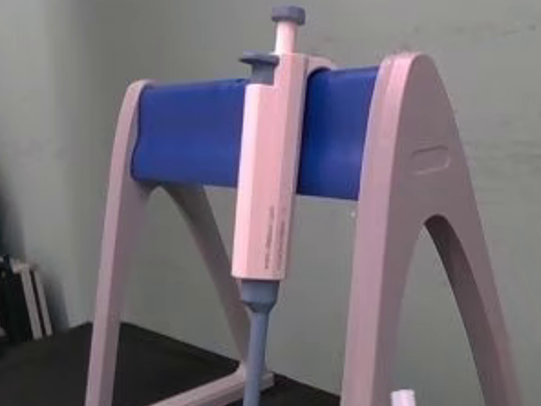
Give the 3D distance separating the spot at (280, 319) and the spot at (309, 92). Reply in plain English.
Answer: I get 73.3 centimeters.
Give the 3D distance separating the spot at (66, 68) and the spot at (441, 271). Reply in plain English.
Answer: I get 95.7 centimeters.
Give the 3D distance separating the spot at (212, 24) and the spot at (28, 167). Reply in plain English.
Answer: I get 81.0 centimeters.
